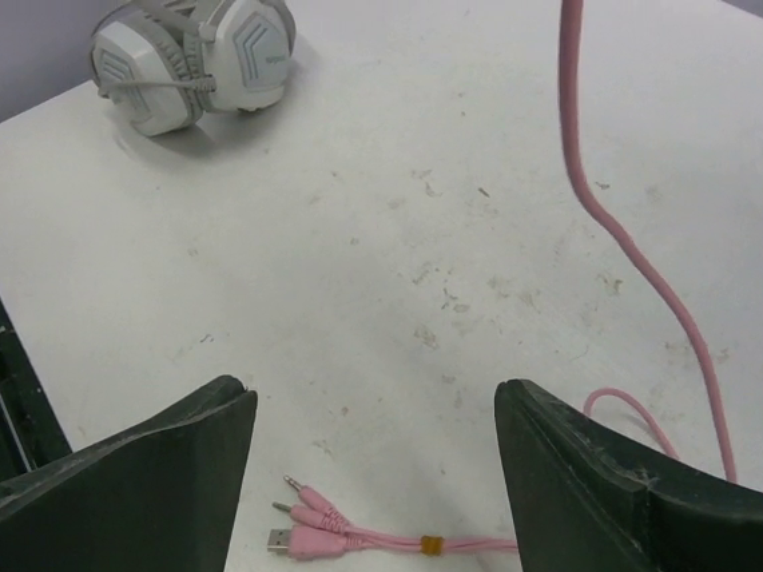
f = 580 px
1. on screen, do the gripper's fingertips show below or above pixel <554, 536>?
Above
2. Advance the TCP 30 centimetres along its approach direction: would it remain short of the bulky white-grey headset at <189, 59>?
Yes
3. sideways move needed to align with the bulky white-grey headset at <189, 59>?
Left 14.9 centimetres
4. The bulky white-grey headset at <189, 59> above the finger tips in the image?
Yes
